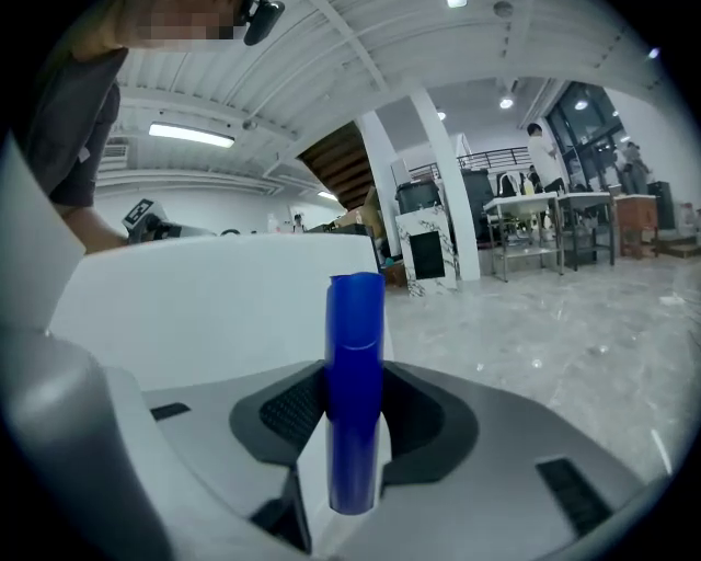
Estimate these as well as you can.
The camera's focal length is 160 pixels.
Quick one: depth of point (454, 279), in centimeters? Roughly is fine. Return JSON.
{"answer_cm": 133}
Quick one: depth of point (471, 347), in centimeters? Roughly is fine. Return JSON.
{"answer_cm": 62}
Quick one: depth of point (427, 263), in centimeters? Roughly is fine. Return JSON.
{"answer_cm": 142}
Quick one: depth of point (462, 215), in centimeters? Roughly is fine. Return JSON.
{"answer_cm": 149}
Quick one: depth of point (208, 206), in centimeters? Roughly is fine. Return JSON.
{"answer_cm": 239}
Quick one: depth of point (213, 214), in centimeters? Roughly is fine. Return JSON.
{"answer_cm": 246}
